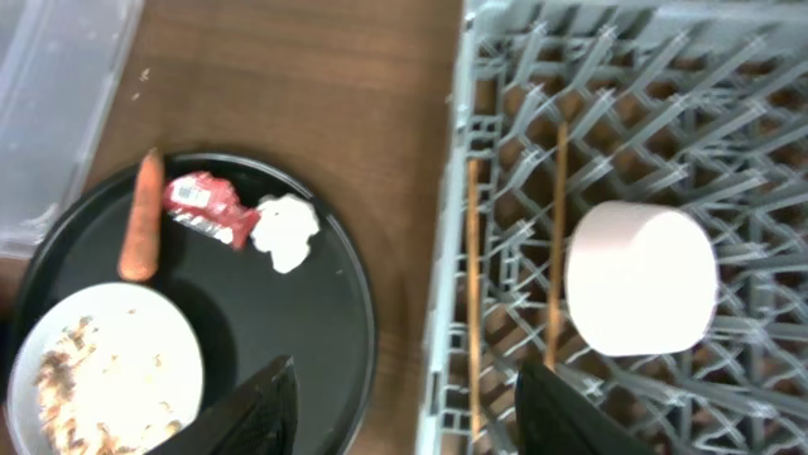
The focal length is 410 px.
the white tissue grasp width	5 centimetres
